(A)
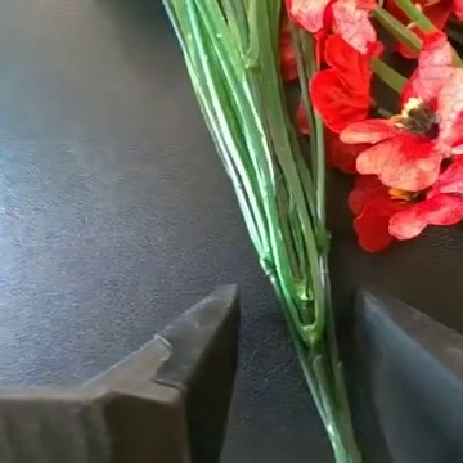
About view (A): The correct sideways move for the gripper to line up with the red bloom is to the right.
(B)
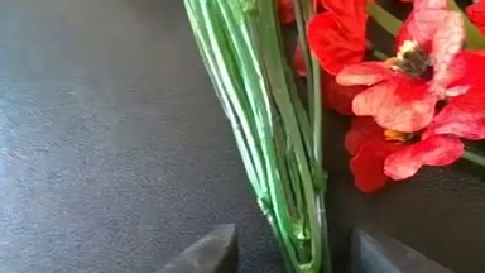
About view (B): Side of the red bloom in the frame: right.
